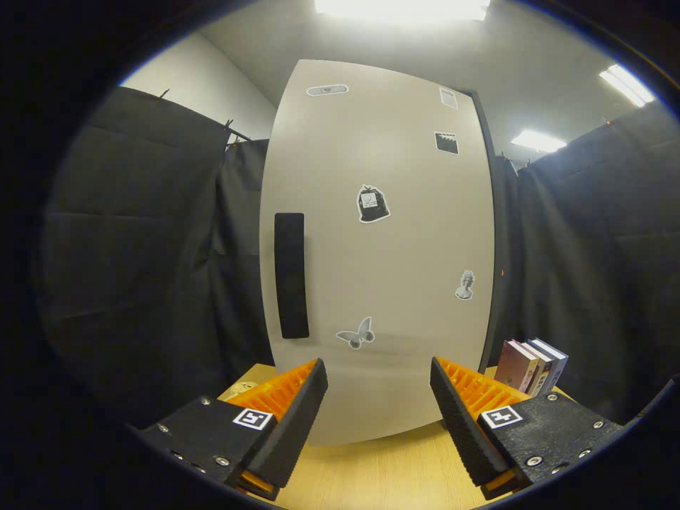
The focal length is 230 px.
At what distance from the camera does pixel (x=576, y=316) appear, in metres? Just the number.
Answer:
0.608
At what distance from the camera does pixel (x=537, y=336) appear, in metres? Just the number.
Answer:
0.817
At what distance from the camera does pixel (x=511, y=176) appear, in metres? Just the number.
Answer:
1.195
